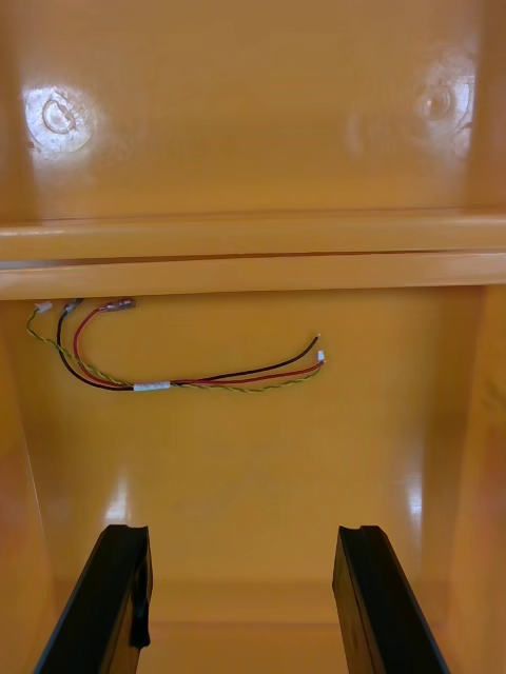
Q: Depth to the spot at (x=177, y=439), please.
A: 282 mm.
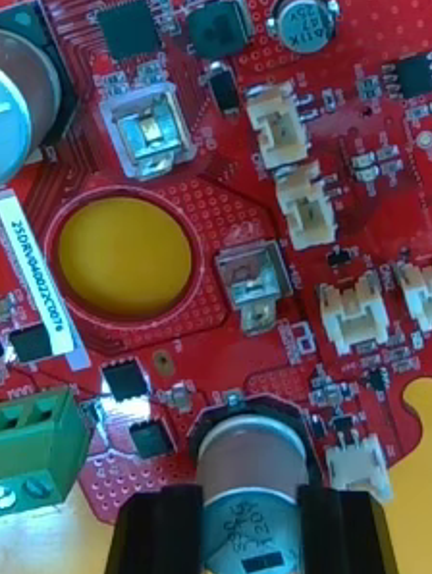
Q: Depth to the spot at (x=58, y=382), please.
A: 113 mm.
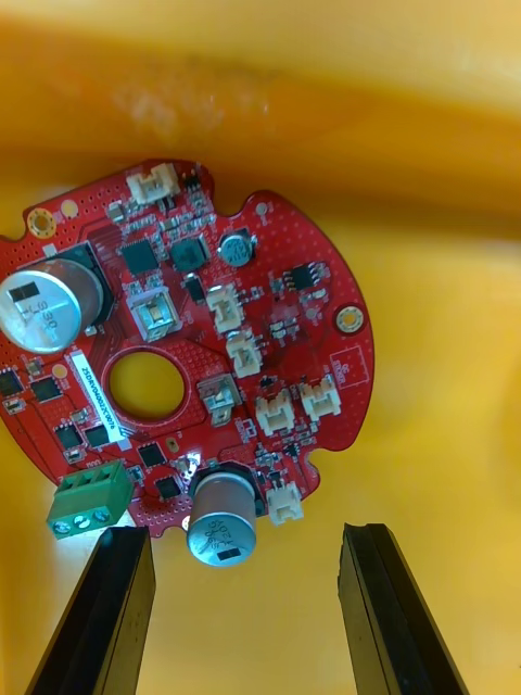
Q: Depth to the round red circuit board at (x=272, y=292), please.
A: 93 mm.
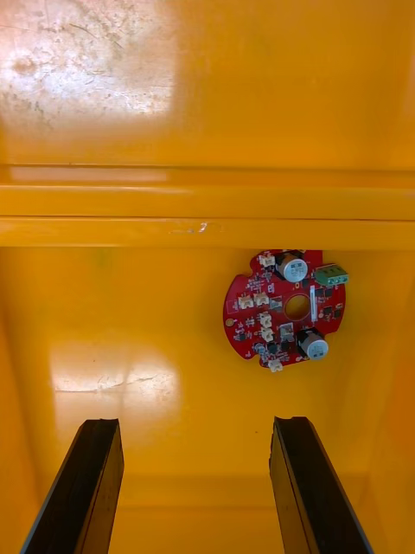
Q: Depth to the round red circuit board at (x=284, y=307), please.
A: 239 mm.
